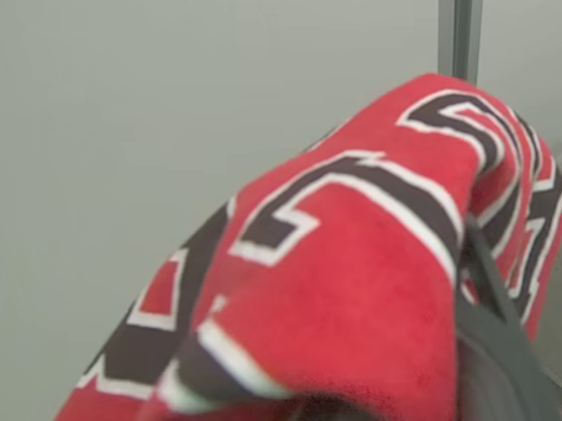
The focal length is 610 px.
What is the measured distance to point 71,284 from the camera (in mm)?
600

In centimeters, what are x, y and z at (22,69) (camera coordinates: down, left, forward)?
(-10.5, 18.6, 50.2)

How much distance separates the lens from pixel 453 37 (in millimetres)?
687

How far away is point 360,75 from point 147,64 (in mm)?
219

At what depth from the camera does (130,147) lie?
568 millimetres

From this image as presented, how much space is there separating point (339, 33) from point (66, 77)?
250 mm

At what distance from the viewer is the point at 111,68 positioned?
529 mm

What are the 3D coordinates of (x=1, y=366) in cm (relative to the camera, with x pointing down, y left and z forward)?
(13.5, 23.7, 60.4)

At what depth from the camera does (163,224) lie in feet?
2.021

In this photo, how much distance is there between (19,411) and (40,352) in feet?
0.212

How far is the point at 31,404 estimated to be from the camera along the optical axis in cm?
63.7

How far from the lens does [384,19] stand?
628 mm

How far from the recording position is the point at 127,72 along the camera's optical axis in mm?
537

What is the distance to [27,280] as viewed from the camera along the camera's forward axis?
57.9 cm

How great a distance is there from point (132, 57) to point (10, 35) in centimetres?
8.6

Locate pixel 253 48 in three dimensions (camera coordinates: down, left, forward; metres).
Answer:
(-0.150, 0.024, 0.576)

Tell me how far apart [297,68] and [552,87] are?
43.4 centimetres
